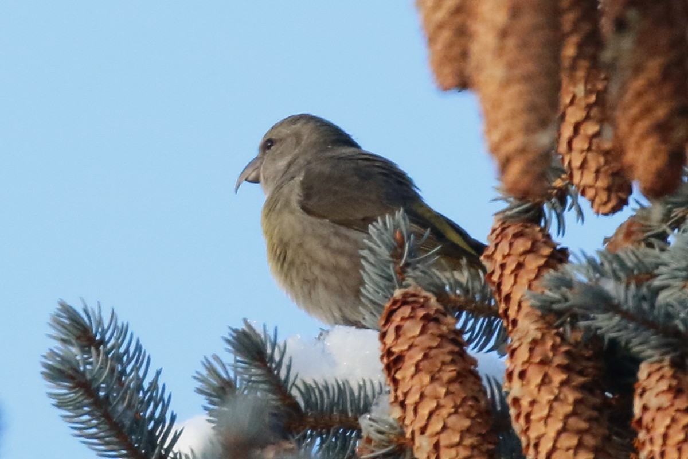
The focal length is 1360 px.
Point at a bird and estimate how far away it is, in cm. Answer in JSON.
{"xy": [336, 214], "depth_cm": 63.1}
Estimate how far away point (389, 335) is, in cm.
36.8
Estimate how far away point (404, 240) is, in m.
0.383
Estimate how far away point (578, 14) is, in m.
0.285
